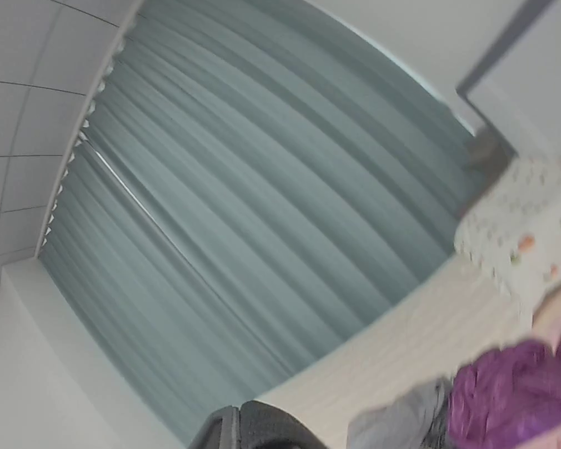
Q1. What's the z-distance of the point at (104, 329) from the camera, in meters? Round it.
A1. 2.3 metres

Q2. how far is it the point at (56, 159) to the point at (8, 107)
In meters, please. Round it.
A2. 0.7 metres

Q3. does the camera sit more than 0.7 metres from the point at (346, 292)
Yes or no?
A3. yes

Q4. Could you work out the distance between the point at (91, 29) and the point at (346, 292), in meters? Round it.
A4. 2.4 metres

Q5. Could you tell me how far apart the point at (104, 329) and the point at (306, 323) really are, in meters? Round it.
A5. 2.0 metres

Q6. Distance of the point at (8, 107) from the lens, in meters? Round it.
A6. 1.4 metres

